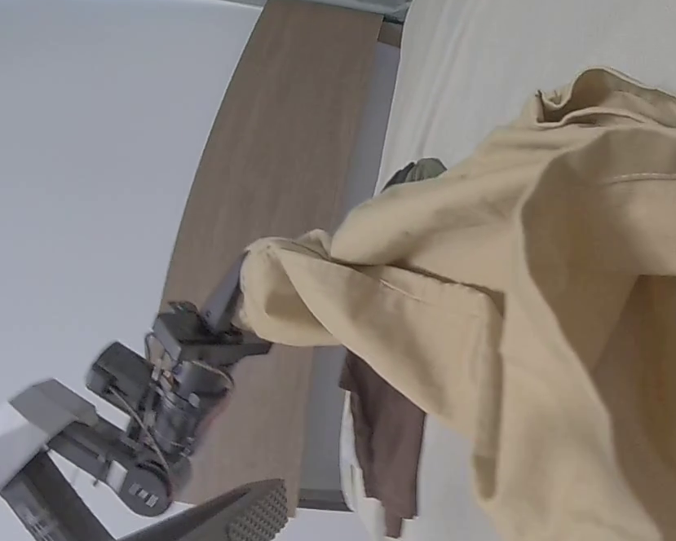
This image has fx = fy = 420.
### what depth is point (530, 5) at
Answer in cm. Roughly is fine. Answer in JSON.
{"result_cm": 33}

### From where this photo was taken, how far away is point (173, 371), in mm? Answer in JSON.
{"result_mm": 376}

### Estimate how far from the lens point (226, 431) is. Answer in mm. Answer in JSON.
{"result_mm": 982}

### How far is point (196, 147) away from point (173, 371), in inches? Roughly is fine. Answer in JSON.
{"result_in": 39}

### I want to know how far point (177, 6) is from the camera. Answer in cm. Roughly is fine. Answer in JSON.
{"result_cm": 136}

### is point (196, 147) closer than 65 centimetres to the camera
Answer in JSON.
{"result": false}

